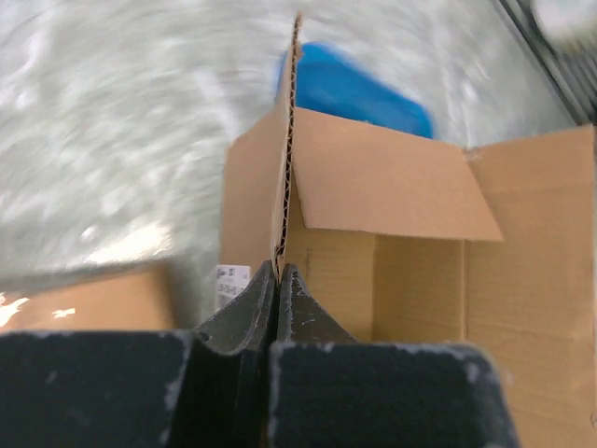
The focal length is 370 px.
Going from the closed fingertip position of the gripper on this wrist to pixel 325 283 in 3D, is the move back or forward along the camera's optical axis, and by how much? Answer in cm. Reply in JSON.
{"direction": "forward", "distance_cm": 17.0}

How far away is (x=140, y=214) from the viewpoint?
0.311 metres

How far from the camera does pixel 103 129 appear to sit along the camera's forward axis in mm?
304

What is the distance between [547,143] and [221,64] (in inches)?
10.51

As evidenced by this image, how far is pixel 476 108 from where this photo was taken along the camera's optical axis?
40.9 cm

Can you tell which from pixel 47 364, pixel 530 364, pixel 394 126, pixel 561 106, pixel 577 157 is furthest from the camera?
pixel 561 106

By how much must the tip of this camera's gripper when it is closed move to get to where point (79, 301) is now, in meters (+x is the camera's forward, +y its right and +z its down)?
(0.062, -0.121, 0.027)

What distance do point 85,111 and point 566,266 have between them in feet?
1.204

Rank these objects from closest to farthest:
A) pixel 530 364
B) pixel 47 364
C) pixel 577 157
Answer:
pixel 47 364
pixel 577 157
pixel 530 364

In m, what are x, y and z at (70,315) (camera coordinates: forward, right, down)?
(0.210, -0.132, 0.052)

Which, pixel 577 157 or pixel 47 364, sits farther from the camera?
pixel 577 157

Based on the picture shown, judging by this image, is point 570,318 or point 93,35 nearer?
point 570,318

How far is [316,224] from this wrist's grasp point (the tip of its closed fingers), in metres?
0.044

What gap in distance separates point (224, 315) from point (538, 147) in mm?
232

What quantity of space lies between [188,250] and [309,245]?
0.106 meters

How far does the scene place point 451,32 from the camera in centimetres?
40.2

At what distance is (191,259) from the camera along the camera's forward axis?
1.056 ft

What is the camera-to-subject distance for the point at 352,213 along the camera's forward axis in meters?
0.196

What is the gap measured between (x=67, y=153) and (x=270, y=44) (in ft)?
0.669

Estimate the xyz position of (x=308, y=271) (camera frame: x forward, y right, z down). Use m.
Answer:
(0.312, 0.009, 0.038)

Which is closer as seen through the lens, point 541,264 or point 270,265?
point 270,265

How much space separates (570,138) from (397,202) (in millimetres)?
111

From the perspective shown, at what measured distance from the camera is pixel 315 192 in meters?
0.192

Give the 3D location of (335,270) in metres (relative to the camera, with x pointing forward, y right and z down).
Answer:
(0.325, 0.034, 0.039)

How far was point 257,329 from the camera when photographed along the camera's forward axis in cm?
8.0

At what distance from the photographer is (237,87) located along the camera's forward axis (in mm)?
336

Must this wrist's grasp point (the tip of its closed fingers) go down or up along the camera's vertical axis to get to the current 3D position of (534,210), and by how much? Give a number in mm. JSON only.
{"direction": "up", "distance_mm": 28}
